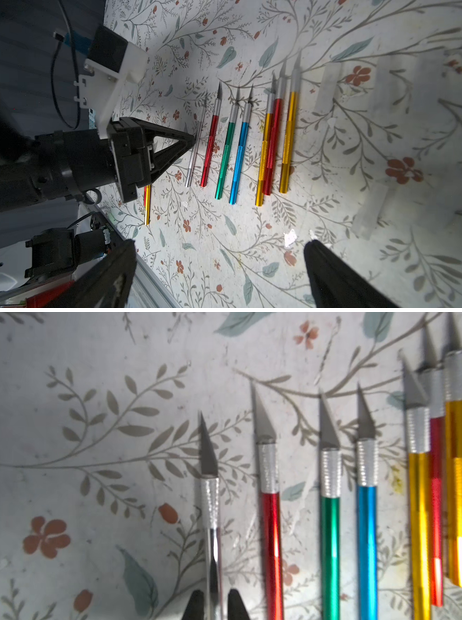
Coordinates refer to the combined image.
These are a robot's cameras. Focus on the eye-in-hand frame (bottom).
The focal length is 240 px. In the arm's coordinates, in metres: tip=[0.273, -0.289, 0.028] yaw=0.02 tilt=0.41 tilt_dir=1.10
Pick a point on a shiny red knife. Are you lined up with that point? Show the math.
Shiny red knife: pixel (271, 549)
Spot straight below the gripper: (208, 587)
Gap right in the picture ≈ 0.027 m
Gap up in the picture ≈ 0.015 m
Picture right, in the arm's axes = (cos(yaw), sin(yaw)) = (cos(0.02), sin(0.02)) = (1.000, 0.020)
Picture up, in the arm's axes = (-sin(yaw), cos(yaw)) = (-0.020, 1.000)
Move = gap right × picture right + gap up × picture up = 0.027 × (1.000, 0.020) + 0.015 × (-0.020, 1.000) = (0.027, 0.016) m
New position = tip + move = (0.273, -0.289) + (0.027, 0.016) = (0.300, -0.273) m
Length of the move = √(0.027² + 0.016²) = 0.031 m
Lined up (within 0.02 m)? 0.031 ≥ 0.02, so no
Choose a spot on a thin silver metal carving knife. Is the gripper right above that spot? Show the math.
Thin silver metal carving knife: pixel (213, 534)
Spot straight below the gripper: (208, 587)
Gap right in the picture ≈ 0.002 m
Gap up in the picture ≈ 0.022 m
Picture right, in the arm's axes = (cos(yaw), sin(yaw)) = (cos(0.02), sin(0.02)) = (1.000, 0.020)
Picture up, in the arm's axes = (-sin(yaw), cos(yaw)) = (-0.020, 1.000)
Move = gap right × picture right + gap up × picture up = 0.002 × (1.000, 0.020) + 0.022 × (-0.020, 1.000) = (0.002, 0.022) m
New position = tip + move = (0.273, -0.289) + (0.002, 0.022) = (0.275, -0.267) m
Length of the move = √(0.002² + 0.022²) = 0.022 m
Lined up (within 0.02 m)? 0.022 ≥ 0.02, so no
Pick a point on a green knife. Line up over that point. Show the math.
Green knife: pixel (330, 549)
Spot straight below the gripper: (208, 587)
Gap right in the picture ≈ 0.056 m
Gap up in the picture ≈ 0.014 m
Picture right, in the arm's axes = (cos(yaw), sin(yaw)) = (cos(0.02), sin(0.02)) = (1.000, 0.020)
Picture up, in the arm's axes = (-sin(yaw), cos(yaw)) = (-0.020, 1.000)
Move = gap right × picture right + gap up × picture up = 0.056 × (1.000, 0.020) + 0.014 × (-0.020, 1.000) = (0.056, 0.015) m
New position = tip + move = (0.273, -0.289) + (0.056, 0.015) = (0.329, -0.274) m
Length of the move = √(0.056² + 0.015²) = 0.058 m
Lined up before moving (within 0.02 m)? 0.058 ≥ 0.02, so no
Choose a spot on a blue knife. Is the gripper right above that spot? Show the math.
Blue knife: pixel (368, 549)
Spot straight below the gripper: (208, 587)
Gap right in the picture ≈ 0.077 m
Gap up in the picture ≈ 0.011 m
Picture right, in the arm's axes = (cos(yaw), sin(yaw)) = (cos(0.02), sin(0.02)) = (1.000, 0.020)
Picture up, in the arm's axes = (-sin(yaw), cos(yaw)) = (-0.020, 1.000)
Move = gap right × picture right + gap up × picture up = 0.077 × (1.000, 0.020) + 0.011 × (-0.020, 1.000) = (0.077, 0.013) m
New position = tip + move = (0.273, -0.289) + (0.077, 0.013) = (0.350, -0.276) m
Length of the move = √(0.077² + 0.013²) = 0.078 m
Lined up (within 0.02 m)? 0.078 ≥ 0.02, so no
